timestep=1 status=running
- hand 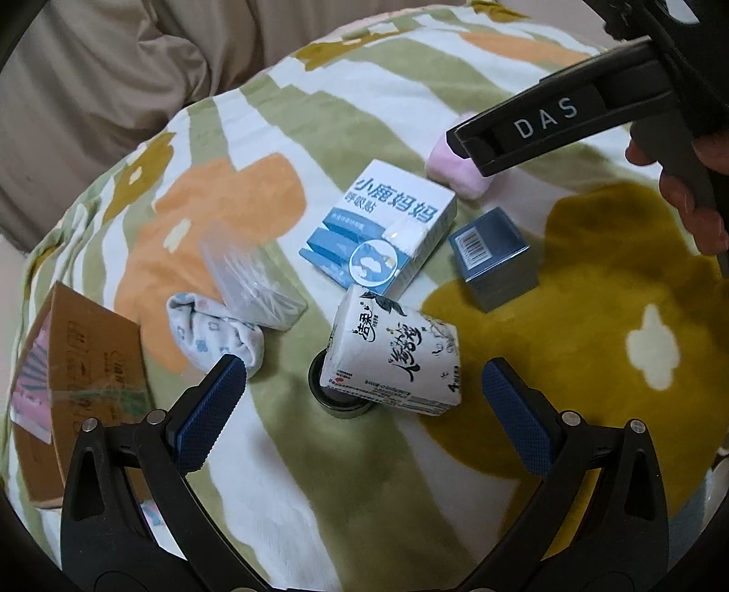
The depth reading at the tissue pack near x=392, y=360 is 11.0 cm.
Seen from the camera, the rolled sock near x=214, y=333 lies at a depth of 14.6 cm.
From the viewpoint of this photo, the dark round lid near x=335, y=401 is 12.8 cm away.
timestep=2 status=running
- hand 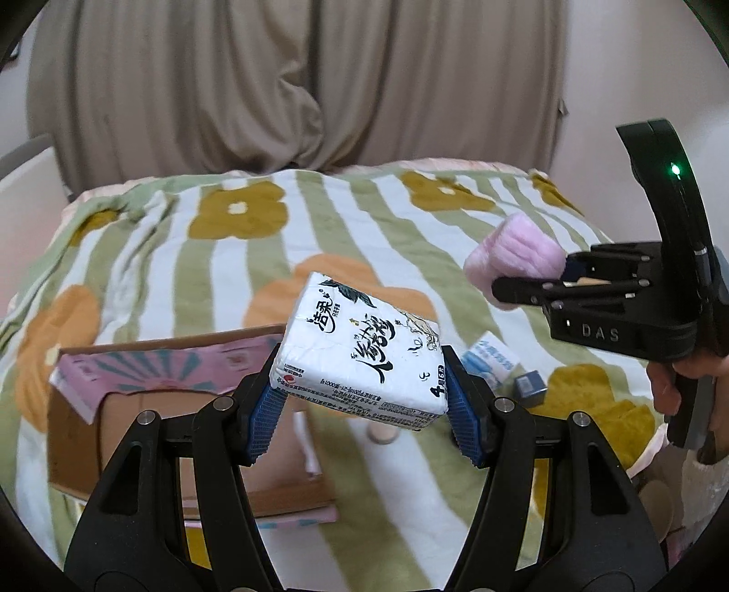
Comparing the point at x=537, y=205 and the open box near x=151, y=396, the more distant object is the point at x=537, y=205.
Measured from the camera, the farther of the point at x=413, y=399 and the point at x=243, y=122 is the point at x=243, y=122.
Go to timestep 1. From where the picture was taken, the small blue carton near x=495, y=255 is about 12.6 cm away.
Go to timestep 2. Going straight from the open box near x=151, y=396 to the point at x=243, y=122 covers 84.2 cm.
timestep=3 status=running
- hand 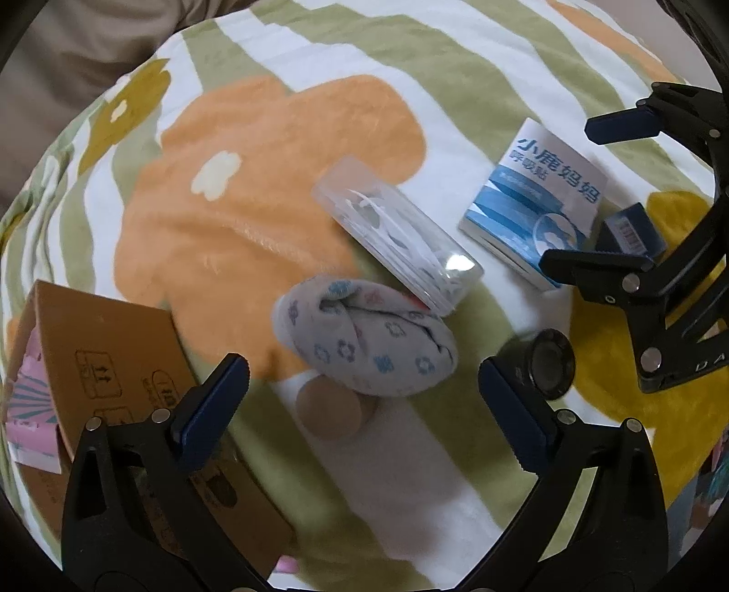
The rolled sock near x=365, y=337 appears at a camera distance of 11.3 cm.
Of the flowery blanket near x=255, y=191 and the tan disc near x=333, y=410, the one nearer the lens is the tan disc.
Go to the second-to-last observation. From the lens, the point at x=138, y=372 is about 24.8 cm away.
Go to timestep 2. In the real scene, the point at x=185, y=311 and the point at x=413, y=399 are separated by 45.7 cm, point to point.
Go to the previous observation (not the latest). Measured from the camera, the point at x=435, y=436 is 29.6 cm away.
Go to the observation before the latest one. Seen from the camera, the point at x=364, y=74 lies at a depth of 77.8 cm.
